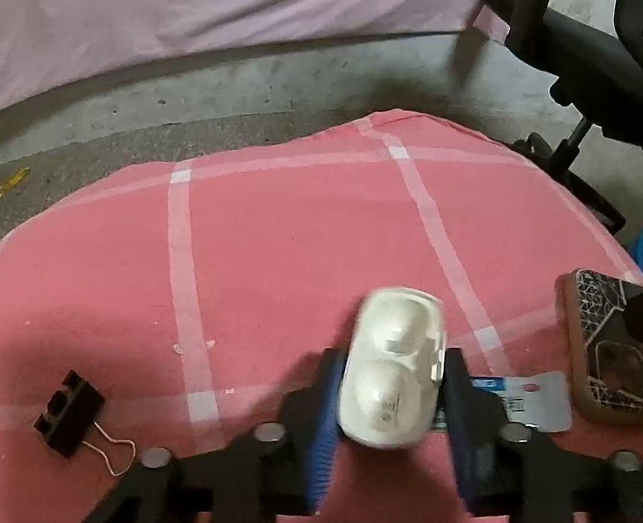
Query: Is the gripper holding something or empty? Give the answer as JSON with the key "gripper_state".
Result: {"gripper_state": "holding something"}
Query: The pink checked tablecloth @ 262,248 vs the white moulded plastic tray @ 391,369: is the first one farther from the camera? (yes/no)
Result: yes
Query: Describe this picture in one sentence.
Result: A gripper holds a small white tray with rounded hollows above a pink checked cloth, with a black binder clip to the left, a phone-like object in a brown-edged case to the right, and part of a black chair behind.
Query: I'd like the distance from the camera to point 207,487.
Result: 6.6 centimetres
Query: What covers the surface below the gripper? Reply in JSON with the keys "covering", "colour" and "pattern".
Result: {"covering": "cloth", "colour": "pink", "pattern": "checked with pale lines"}
